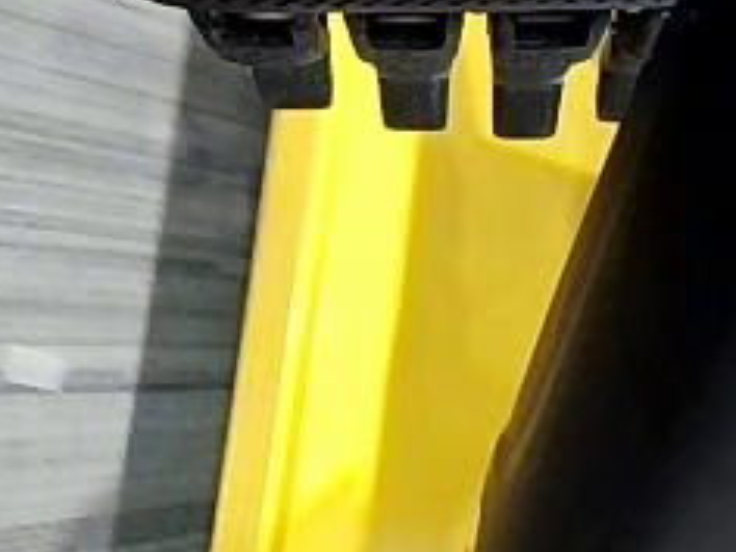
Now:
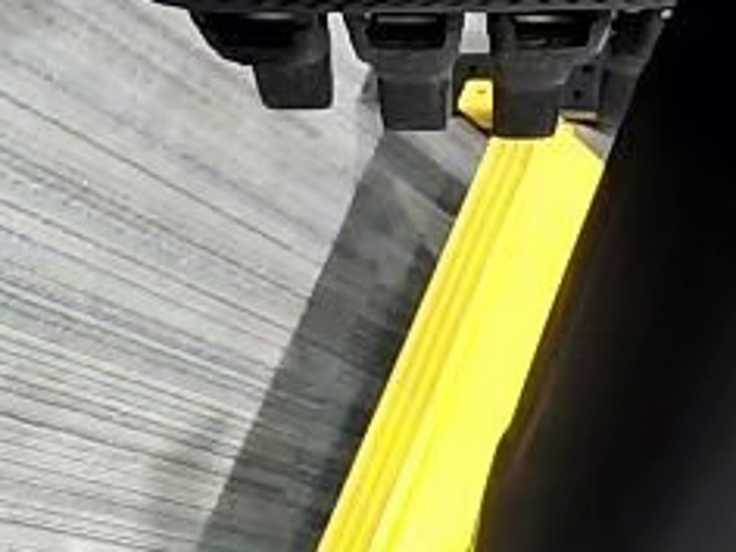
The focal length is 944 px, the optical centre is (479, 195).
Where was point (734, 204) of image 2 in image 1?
on the gripper
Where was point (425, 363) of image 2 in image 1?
hidden
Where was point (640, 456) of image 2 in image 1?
on the gripper
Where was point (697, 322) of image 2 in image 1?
on the gripper
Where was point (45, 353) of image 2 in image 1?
out of view
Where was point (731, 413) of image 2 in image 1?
on the gripper
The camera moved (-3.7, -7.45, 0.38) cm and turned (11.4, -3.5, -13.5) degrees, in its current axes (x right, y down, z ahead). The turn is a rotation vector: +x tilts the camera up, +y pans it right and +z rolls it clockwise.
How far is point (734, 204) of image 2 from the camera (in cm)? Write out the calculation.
Match in image 1: it moves with the camera, so can't triangulate
Estimated depth ~ 6.4 cm
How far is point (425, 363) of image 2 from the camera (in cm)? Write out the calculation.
Match in image 1: hidden, so can't triangulate
Estimated depth ~ 65.1 cm
